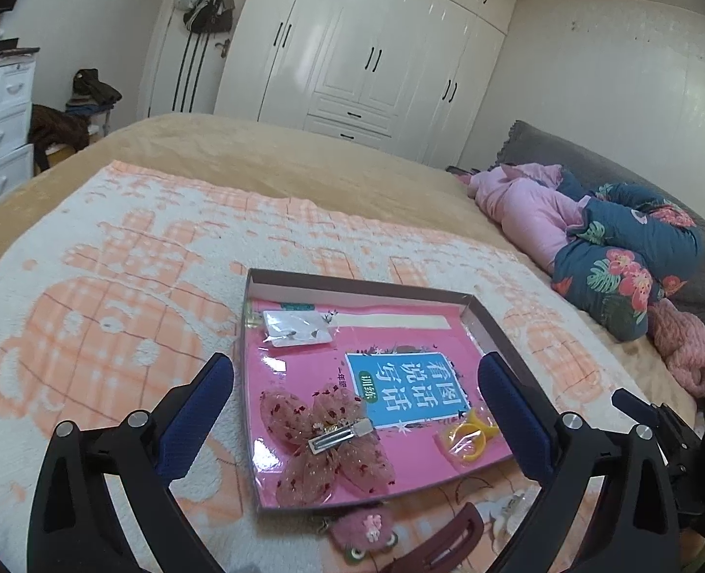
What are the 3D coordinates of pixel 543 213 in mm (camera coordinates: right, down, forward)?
(615, -229, 807)

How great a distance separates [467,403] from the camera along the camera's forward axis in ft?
0.93

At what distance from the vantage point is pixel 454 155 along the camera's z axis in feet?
8.94

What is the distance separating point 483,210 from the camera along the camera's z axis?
45.11 inches

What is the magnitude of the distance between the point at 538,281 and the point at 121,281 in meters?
0.83

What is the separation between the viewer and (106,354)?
184 millimetres

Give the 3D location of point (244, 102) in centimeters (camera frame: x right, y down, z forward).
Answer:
(-89.6, -150.6, 203.1)

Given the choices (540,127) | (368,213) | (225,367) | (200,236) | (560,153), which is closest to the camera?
(225,367)

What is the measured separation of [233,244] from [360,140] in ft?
8.03

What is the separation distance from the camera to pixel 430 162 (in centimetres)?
272.9

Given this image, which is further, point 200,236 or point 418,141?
point 418,141

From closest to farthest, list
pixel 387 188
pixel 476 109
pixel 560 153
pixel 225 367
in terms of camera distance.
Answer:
pixel 225 367, pixel 387 188, pixel 560 153, pixel 476 109

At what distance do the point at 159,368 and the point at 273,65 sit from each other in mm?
2552

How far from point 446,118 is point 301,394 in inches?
116.31

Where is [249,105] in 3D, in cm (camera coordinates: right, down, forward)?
(-85.5, -148.8, 206.1)

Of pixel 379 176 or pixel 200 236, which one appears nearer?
pixel 200 236

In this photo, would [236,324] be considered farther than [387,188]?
No

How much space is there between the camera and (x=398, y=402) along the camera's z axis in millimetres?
259

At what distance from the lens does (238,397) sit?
8.46 inches

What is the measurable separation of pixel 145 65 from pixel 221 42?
848mm

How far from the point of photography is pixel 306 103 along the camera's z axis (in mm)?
2167

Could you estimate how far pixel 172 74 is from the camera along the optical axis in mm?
2024

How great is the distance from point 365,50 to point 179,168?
2.29 meters
